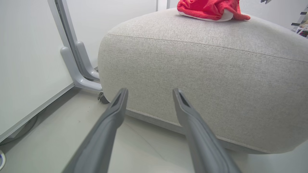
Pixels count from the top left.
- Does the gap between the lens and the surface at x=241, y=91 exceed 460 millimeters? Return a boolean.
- False
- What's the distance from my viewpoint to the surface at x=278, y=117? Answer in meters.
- Roughly 0.210 meters.
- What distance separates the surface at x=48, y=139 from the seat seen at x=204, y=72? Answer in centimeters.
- They're about 55.3 centimeters apart.
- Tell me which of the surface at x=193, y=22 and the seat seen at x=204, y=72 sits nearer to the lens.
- the seat seen at x=204, y=72
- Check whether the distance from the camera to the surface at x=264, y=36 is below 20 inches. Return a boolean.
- True
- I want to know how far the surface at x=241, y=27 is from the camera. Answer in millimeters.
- Depth: 245 millimeters.
